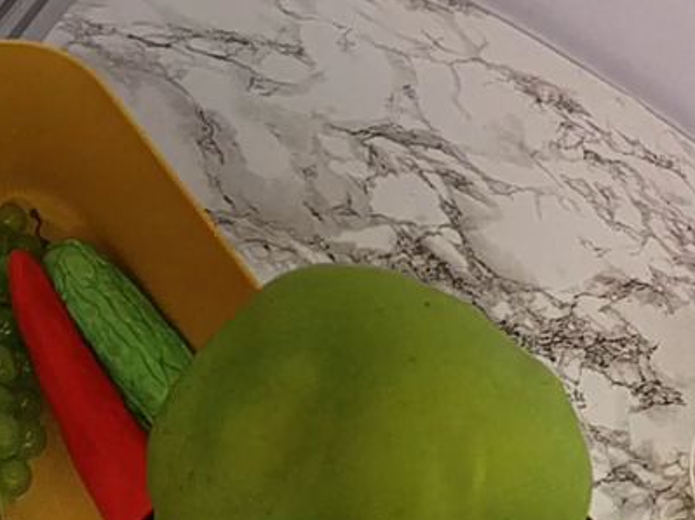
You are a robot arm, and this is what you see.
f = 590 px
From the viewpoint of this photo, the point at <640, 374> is 0.418 metres away.
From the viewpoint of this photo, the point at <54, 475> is 0.245 metres away.
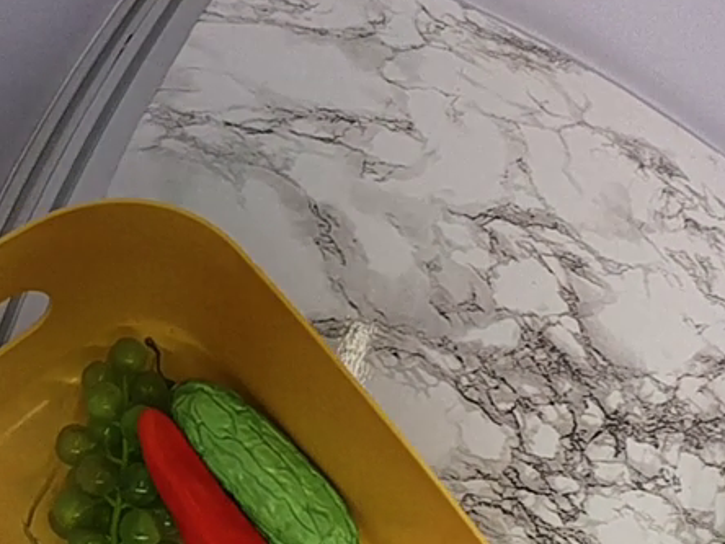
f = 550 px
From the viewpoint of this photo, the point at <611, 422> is 0.337 metres away.
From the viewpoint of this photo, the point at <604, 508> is 0.313 metres away.
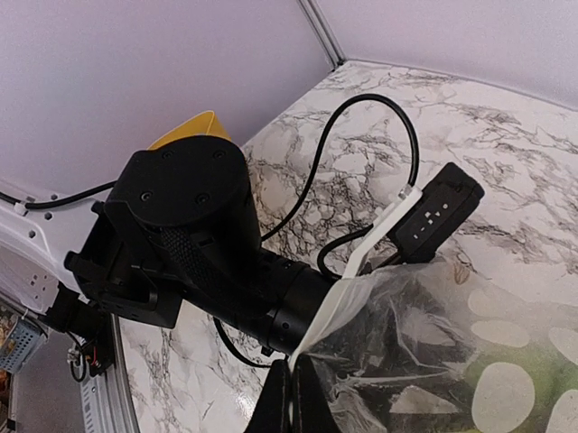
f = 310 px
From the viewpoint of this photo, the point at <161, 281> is 0.180 metres away.
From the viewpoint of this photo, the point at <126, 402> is 0.353 metres away.
